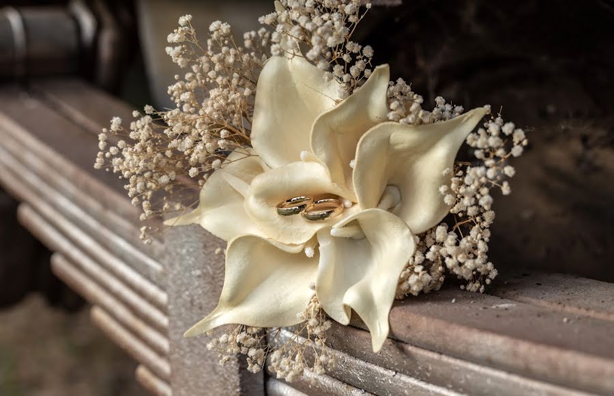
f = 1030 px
the cream flower petal at (363, 270) depth value ... 50.8 cm.
the gold wedding ring at (323, 209) range from camera ... 51.4 cm.
line length the pair of gold rings at (310, 208) to the cream flower petal at (363, 270) ... 4.1 cm.
depth to the pair of gold rings at (310, 208) ... 51.4 cm.
estimated depth of the surface at (174, 248) ... 60.9 cm.
camera-to-surface at (407, 198) distance ... 51.3 cm.
less depth (the surface at (101, 242) vs the surface at (288, 293)) ... The surface at (288, 293).
